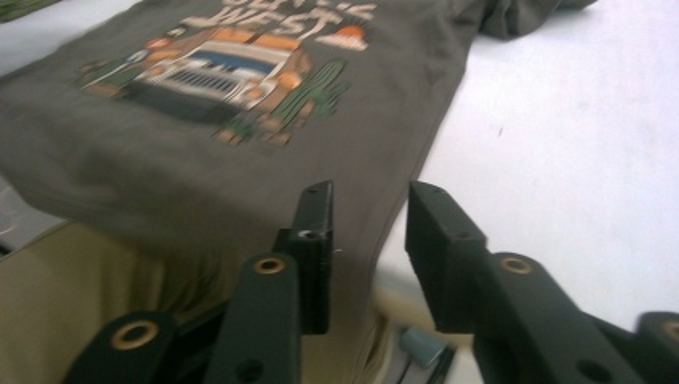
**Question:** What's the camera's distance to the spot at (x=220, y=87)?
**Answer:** The depth is 23 centimeters.

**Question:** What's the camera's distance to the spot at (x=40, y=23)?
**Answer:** The depth is 34 centimeters.

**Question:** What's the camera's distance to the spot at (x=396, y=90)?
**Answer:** The depth is 22 centimeters.

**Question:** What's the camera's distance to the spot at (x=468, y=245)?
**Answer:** The depth is 7 centimeters.

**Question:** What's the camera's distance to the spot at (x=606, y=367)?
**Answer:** The depth is 5 centimeters.

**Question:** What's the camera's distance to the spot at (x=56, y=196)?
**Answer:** The depth is 20 centimeters.

